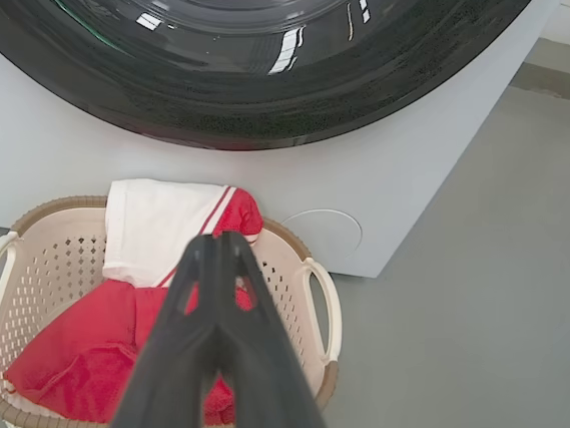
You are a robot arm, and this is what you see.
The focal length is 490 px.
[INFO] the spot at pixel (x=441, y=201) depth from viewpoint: 829 mm.
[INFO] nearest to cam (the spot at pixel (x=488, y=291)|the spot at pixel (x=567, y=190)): The spot at pixel (x=488, y=291).
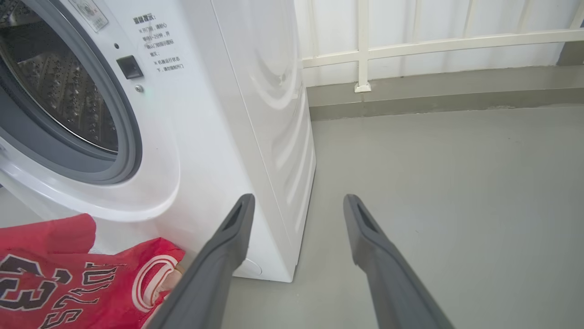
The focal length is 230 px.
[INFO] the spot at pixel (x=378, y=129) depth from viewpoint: 843 mm.
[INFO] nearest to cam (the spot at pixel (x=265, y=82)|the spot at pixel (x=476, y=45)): The spot at pixel (x=265, y=82).
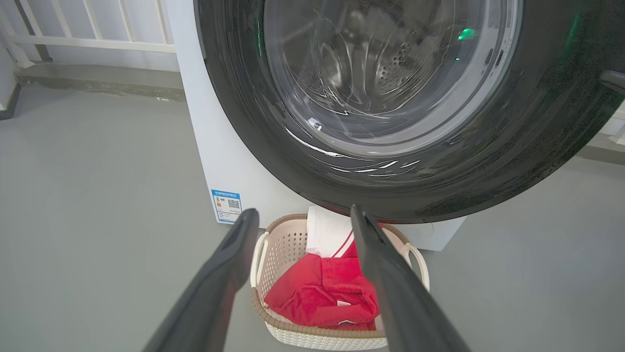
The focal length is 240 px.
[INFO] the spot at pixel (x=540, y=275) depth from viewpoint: 564 mm.
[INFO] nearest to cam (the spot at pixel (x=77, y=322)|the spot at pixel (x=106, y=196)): The spot at pixel (x=77, y=322).
